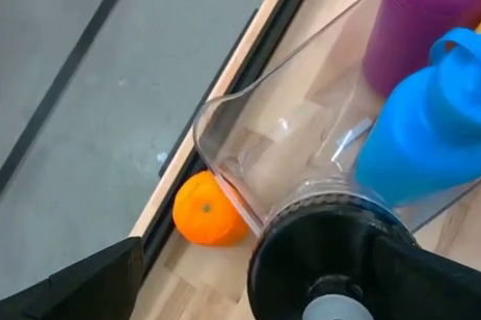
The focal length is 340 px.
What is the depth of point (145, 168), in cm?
133.8
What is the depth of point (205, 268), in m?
0.344
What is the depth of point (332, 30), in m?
0.359
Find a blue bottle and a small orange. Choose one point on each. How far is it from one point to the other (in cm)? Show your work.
Blue bottle: pixel (458, 110), depth ≈ 14.7 cm
Small orange: pixel (211, 224), depth ≈ 29.6 cm
Difference in the image plane ≈ 13.4 cm
Depth difference = 29.6 - 14.7 = 14.9 cm
Distance = sqrt(difference in the image plane^2 + depth difference^2) = sqrt(13.4^2 + 14.9^2) = 20.0 cm
